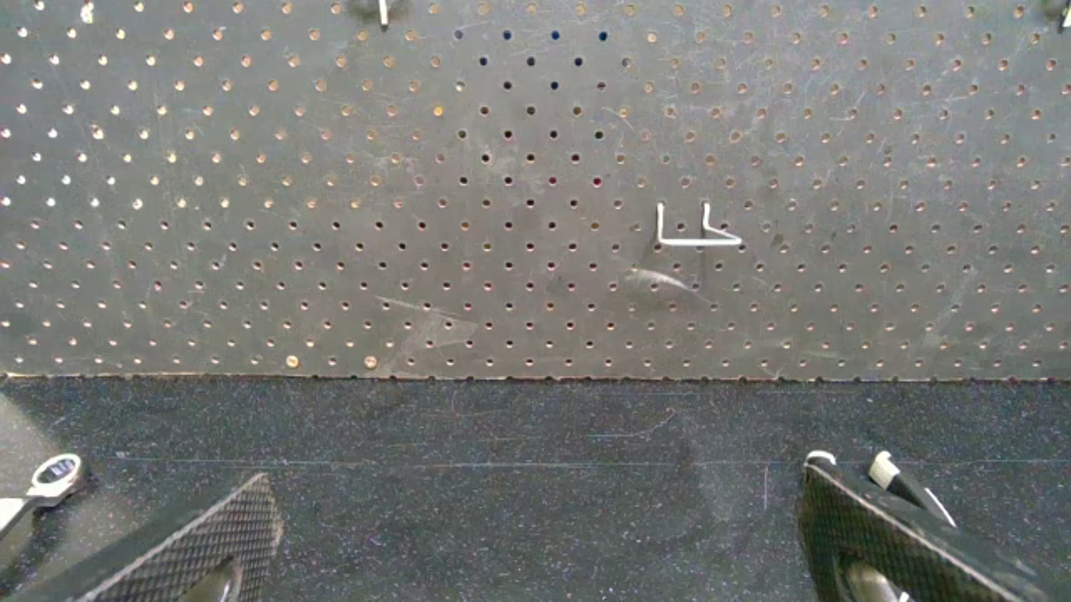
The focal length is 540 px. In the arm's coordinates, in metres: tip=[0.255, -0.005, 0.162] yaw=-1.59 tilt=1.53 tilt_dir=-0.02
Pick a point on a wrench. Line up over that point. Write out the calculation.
Wrench: pixel (57, 479)
Spot straight below the gripper: below the image
Offset right in the image ≈ -0.255 m
Offset up in the image ≈ 0.122 m
Image right, in the arm's axes = (cos(yaw), sin(yaw)) = (cos(-1.59), sin(-1.59)) = (-0.019, -1.000)
Image up, in the arm's axes = (-sin(yaw), cos(yaw)) = (1.000, -0.019)
Move = offset right × image right + offset up × image up = -0.255 × (-0.019, -1.000) + 0.122 × (1.000, -0.019) = (0.127, 0.253) m
Goal = tip + move = (0.255, -0.005) + (0.127, 0.253) = (0.382, 0.248) m
Distance to move = √(0.127² + 0.253²) = 0.283 m
Lined up before the move (within 0.02 m)? 0.283 ≥ 0.02, so no
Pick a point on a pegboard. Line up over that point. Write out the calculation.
Pegboard: pixel (322, 193)
Spot straight below the gripper: below the image
Offset right in the image ≈ -0.135 m
Offset up in the image ≈ 0.234 m
Image right, in the arm's axes = (cos(yaw), sin(yaw)) = (cos(-1.59), sin(-1.59)) = (-0.019, -1.000)
Image up, in the arm's axes = (-sin(yaw), cos(yaw)) = (1.000, -0.019)
Move = offset right × image right + offset up × image up = -0.135 × (-0.019, -1.000) + 0.234 × (1.000, -0.019) = (0.237, 0.131) m
Goal = tip + move = (0.255, -0.005) + (0.237, 0.131) = (0.492, 0.126) m
Distance to move = √(0.237² + 0.131²) = 0.271 m
Lined up before the move (within 0.02 m)? 0.271 ≥ 0.02, so no
